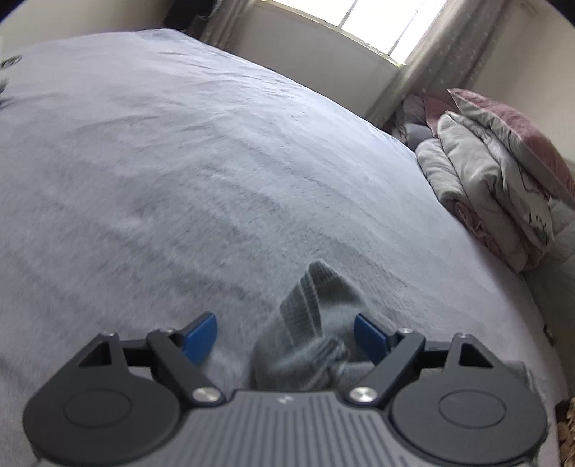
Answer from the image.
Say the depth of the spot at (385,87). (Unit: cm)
182.9cm
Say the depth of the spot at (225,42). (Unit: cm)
162.7cm
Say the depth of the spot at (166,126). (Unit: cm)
29.4cm
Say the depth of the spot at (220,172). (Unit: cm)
27.2cm
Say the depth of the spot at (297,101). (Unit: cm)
74.4cm
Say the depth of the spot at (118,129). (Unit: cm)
24.4cm
